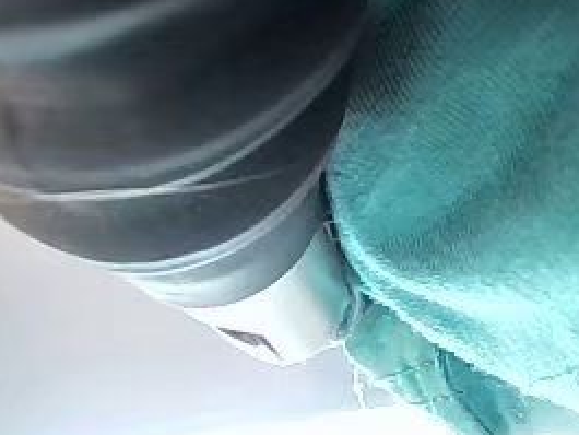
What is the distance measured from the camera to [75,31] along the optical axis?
5.5cm

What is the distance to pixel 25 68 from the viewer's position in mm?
61

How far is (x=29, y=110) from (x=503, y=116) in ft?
0.149

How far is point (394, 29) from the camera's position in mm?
70

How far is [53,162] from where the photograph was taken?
67 mm

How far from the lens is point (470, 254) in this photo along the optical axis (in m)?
0.073

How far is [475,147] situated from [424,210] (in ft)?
0.034

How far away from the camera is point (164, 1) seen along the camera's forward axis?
55mm

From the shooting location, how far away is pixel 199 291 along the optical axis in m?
0.091

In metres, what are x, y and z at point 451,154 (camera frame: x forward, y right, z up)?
(0.070, 0.018, 0.007)

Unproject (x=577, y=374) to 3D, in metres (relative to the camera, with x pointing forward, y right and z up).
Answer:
(0.074, 0.034, -0.019)

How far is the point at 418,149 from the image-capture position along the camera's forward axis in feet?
0.236

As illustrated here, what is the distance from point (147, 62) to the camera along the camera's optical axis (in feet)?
0.201

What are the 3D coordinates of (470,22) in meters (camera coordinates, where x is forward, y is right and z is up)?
(0.066, 0.019, 0.020)
